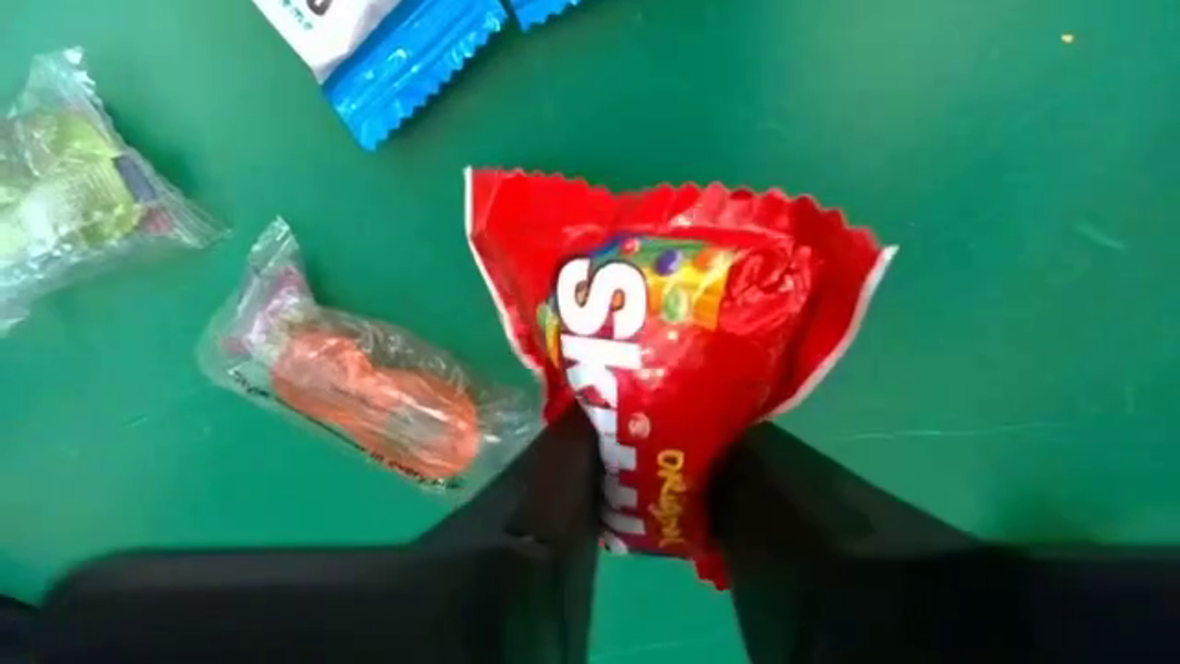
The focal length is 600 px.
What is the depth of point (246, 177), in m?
0.112
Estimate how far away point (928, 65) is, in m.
0.090
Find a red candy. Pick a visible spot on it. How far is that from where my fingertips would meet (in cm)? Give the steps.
Where the fingertips would meet: at (646, 433), depth ~ 10.9 cm
Red candy: at (683, 294), depth ~ 7.8 cm
Ahead = object depth - fingertip depth = 7.8 - 10.9 = -3.1 cm
Right of the fingertips ~ 0.2 cm
Down from the fingertips ~ -2.3 cm
Total distance = sqrt(ahead**2 + right**2 + down**2) = sqrt((-3.1)**2 + 0.2**2 + (-2.3)**2) = 3.9 cm
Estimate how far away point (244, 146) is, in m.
0.109
